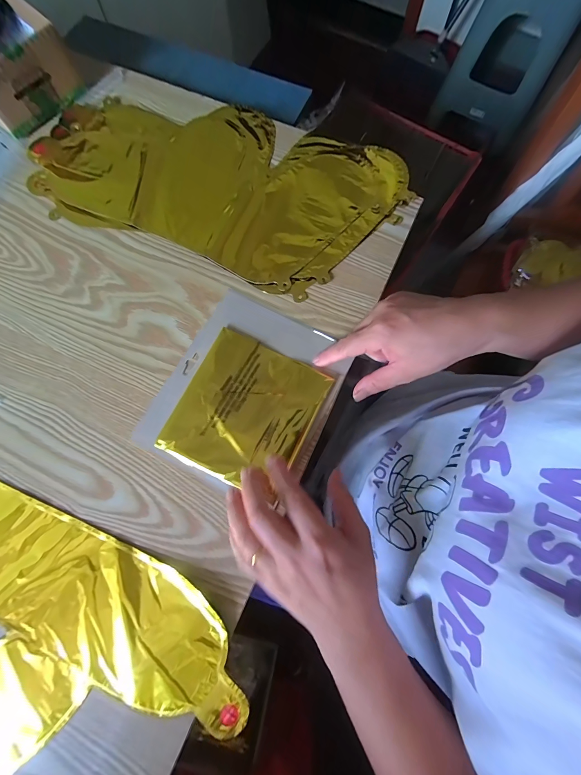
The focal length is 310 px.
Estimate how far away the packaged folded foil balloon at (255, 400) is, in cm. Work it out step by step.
Endpoints: (288, 317), (206, 481)
Physical size ~ 19.1 cm
Size in the image = sqrt((288 - 206)**2 + (481 - 317)**2) = 183 px
Depth = focal length * physical size / size in the image = 310 * 19.1 / 183 = 32.4 cm
